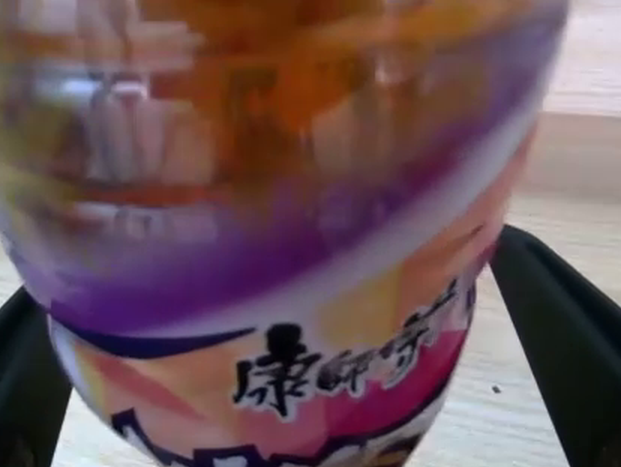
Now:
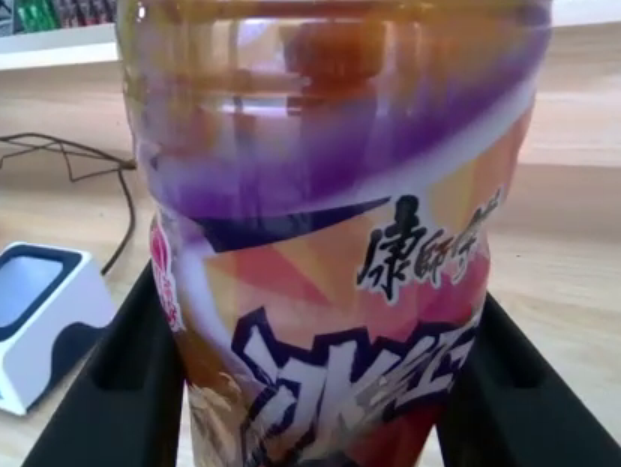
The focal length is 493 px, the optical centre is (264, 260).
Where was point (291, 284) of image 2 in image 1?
moved
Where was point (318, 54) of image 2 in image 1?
moved
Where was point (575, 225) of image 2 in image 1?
[544, 182]
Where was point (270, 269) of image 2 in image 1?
moved
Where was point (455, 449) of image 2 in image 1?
on the gripper
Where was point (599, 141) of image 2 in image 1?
[566, 83]
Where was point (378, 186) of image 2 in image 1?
moved
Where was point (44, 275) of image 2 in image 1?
out of view
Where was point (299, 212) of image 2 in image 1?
moved
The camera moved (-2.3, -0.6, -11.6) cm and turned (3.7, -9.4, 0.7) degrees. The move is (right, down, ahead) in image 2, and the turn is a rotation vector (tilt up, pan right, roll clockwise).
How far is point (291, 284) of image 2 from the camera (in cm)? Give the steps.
Match in image 1: it moved, so can't triangulate
Depth by eye ≈ 6.8 cm
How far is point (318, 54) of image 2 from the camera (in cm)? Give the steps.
Match in image 1: it moved, so can't triangulate
Depth by eye ≈ 5.3 cm
